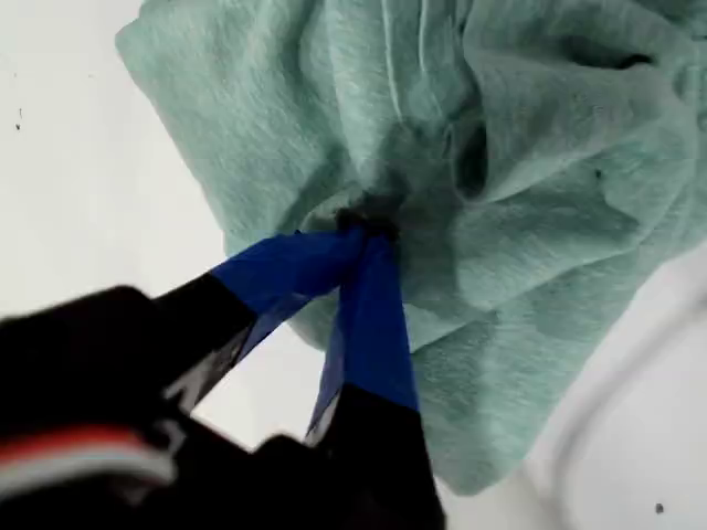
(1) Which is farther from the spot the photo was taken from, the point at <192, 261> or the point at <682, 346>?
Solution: The point at <192, 261>.
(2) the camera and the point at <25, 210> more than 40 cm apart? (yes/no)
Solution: No.
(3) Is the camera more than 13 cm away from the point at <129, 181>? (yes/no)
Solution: Yes.
